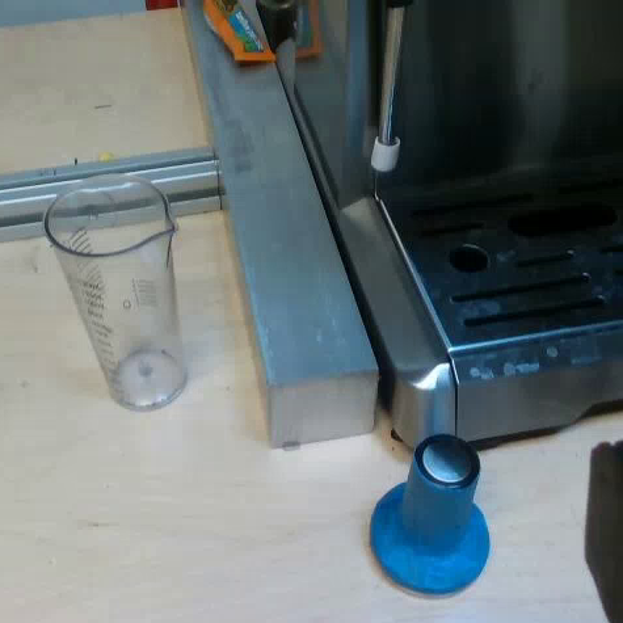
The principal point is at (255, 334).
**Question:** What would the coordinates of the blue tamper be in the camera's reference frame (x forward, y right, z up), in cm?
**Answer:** [32.0, 7.0, -8.2]

